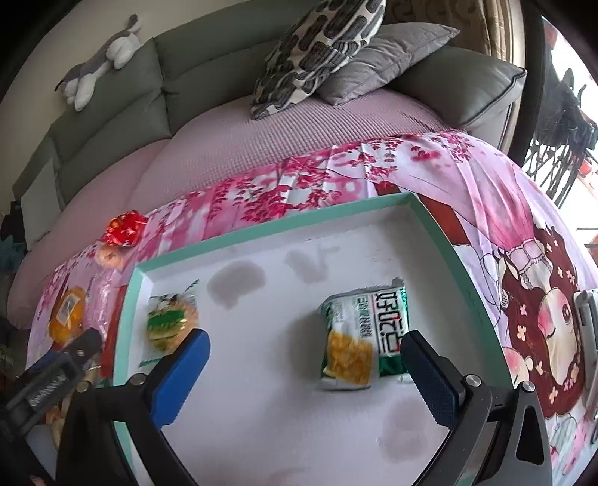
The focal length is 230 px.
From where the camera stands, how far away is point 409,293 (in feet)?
0.536

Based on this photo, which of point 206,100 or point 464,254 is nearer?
point 464,254

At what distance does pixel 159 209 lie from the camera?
0.318 m

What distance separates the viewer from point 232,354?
0.530ft

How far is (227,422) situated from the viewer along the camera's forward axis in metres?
0.131

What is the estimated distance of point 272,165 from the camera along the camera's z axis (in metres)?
0.316

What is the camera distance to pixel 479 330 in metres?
0.120

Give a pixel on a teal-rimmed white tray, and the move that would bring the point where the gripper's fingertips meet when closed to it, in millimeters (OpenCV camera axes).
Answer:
(262, 228), offset (-37, -67, 67)

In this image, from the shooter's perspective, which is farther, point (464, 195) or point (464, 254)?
point (464, 195)

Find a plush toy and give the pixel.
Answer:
(97, 64)

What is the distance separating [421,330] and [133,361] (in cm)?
25.0

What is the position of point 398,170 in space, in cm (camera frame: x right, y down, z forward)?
(11.9, -11.7, 25.5)

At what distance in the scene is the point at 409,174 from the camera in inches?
9.71

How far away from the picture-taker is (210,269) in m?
0.212

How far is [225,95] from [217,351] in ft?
2.752

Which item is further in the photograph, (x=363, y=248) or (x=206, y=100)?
(x=206, y=100)

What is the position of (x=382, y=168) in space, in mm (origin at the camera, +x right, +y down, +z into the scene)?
(99, -121, 262)

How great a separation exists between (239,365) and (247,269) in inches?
3.40

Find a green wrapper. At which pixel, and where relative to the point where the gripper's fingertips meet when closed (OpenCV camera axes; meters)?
[170, 322], offset (-0.110, 0.011, 0.032)

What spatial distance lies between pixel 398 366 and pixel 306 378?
64mm
